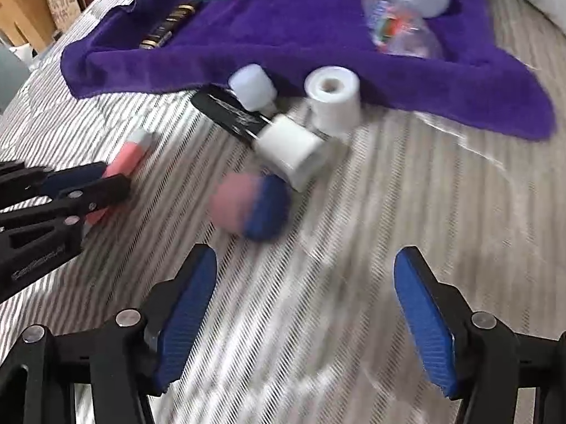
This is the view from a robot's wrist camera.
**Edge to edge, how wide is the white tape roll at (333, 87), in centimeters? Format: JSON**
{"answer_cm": 2.8}

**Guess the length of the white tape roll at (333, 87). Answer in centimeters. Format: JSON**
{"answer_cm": 4.1}

